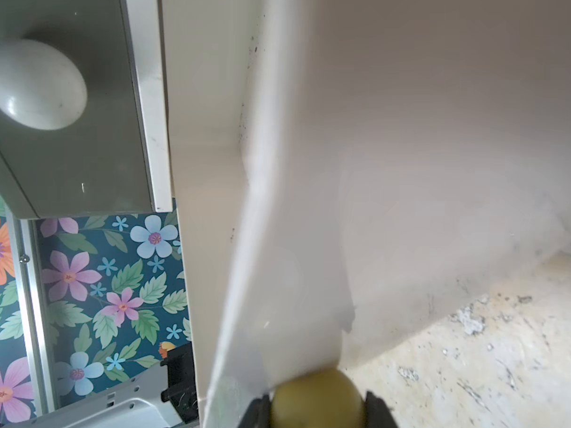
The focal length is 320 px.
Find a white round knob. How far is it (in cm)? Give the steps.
Position in the image: (34, 82)
Endpoints: (11, 118), (58, 50)
Size in pixels = sqrt((58 - 11)**2 + (118 - 50)**2) = 83 px
Actual size ~ 2.9 cm
Distance = focal length * actual size / size in pixels = 320 * 2.9 / 83 = 11.2 cm
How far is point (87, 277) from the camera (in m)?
0.647
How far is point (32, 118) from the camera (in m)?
0.117
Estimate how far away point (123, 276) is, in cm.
67.3
